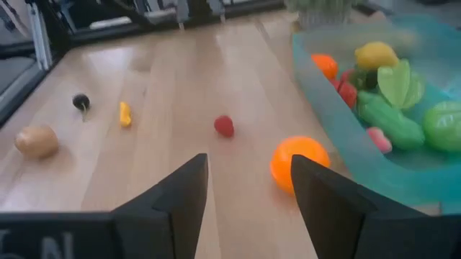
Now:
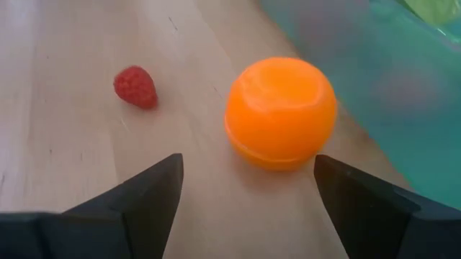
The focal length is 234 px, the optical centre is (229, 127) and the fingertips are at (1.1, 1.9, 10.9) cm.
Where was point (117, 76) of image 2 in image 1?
[217, 119]
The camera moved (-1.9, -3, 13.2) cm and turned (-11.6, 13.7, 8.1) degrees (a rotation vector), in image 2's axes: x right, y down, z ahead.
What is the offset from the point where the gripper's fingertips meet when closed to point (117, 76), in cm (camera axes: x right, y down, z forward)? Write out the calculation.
In image 1: (217, 119)
Lens distortion: small
With the camera's turn undone = (217, 119) rotated by (11.6, -13.7, -8.1) degrees = (153, 75)
Parallax in x = 153 − 117 = 36 px
Pixels from centre = 153 − 229 = -76 px
Depth = (focal length × move right − pixels from centre × move ahead) ÷ parallax = (234 × (-1.9) − (-76) × 13.2) ÷ 36 = (-444.6 − (-1003.2)) ÷ 36 = 558.6 ÷ 36 = 15.5 cm
Right of the camera = (x − centre x) × depth ÷ focal length = (117 − 229) × 15.5 ÷ 234 = -7.4 cm
Down from the camera = (y − centre y) × depth ÷ focal length = (76 − 127) × 15.5 ÷ 234 = -3.4 cm
From the fingertips = (right, down, depth) − fingertips = (-7.4, -3.4, 15.5) − (1.1, 1.9, 10.9) = (-8.5, -5.3, 4.6) cm
Is that point where the fingertips would close? no
